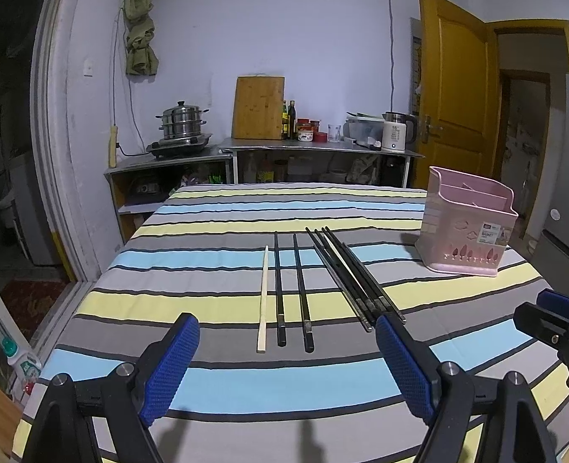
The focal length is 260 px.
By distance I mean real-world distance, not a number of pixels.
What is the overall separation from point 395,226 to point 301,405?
0.40 meters

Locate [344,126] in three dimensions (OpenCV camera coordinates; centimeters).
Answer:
(41.3, -73.9, 166.2)

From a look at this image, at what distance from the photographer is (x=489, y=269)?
0.31m

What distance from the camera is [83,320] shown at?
0.737ft

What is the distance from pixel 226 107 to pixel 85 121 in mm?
916

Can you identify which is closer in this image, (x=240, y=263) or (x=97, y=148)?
(x=240, y=263)

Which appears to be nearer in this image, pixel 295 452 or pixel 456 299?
pixel 295 452

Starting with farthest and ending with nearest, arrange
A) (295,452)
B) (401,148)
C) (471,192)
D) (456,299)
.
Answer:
(401,148) → (471,192) → (456,299) → (295,452)

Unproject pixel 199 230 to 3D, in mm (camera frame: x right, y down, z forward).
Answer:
(-150, -3, 439)

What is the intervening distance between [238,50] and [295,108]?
0.58 meters

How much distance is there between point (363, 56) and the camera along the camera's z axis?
57.32 inches

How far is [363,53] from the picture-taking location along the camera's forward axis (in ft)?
4.75

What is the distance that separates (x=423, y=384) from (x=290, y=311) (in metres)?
0.22

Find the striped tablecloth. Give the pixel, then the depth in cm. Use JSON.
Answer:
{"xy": [208, 384], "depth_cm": 18.4}

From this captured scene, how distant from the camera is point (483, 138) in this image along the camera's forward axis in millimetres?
1432

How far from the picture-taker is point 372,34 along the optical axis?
4.518 feet

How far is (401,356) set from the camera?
0.254ft

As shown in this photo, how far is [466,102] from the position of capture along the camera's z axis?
129.9 cm
